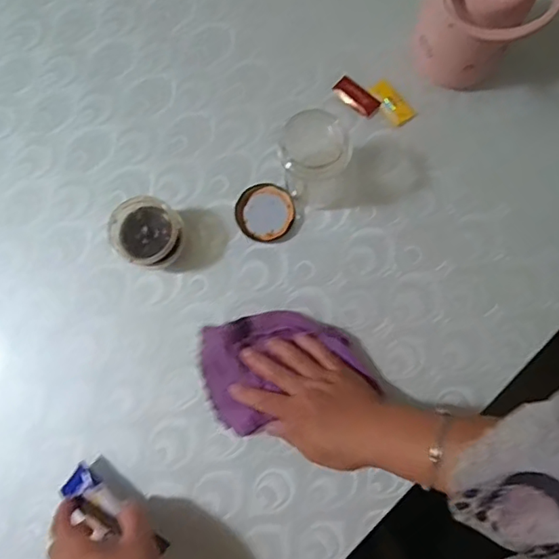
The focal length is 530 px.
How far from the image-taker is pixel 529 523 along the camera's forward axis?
1.163 ft

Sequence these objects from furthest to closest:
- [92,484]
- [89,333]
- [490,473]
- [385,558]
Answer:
1. [385,558]
2. [89,333]
3. [92,484]
4. [490,473]

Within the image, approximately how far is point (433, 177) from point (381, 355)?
0.676ft

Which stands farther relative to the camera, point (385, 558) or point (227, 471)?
point (385, 558)

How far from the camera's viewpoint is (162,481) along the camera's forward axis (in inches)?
21.50

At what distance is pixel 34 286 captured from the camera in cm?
59.1

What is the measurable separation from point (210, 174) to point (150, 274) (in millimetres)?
131

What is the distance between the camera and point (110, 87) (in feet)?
2.026

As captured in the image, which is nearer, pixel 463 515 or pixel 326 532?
pixel 463 515

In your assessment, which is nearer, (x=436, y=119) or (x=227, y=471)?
(x=227, y=471)

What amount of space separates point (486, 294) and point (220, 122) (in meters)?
0.350

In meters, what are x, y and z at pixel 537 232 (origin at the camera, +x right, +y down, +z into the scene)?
(0.284, -0.051, 0.567)

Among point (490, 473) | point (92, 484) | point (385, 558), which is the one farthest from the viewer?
point (385, 558)

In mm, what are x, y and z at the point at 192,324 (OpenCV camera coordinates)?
(-92, 47, 563)

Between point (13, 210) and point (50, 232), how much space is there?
0.050 m

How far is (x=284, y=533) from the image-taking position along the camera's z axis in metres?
0.526

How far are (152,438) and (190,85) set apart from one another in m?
0.395

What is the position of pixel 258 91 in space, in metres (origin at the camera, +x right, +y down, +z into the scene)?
(-0.024, -0.221, 0.607)

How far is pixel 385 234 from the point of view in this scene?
568 mm

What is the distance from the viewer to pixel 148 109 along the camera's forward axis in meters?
0.610

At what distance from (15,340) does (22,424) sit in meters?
0.089

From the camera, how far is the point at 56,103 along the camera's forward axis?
61.8 cm

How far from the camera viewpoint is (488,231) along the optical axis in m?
0.554
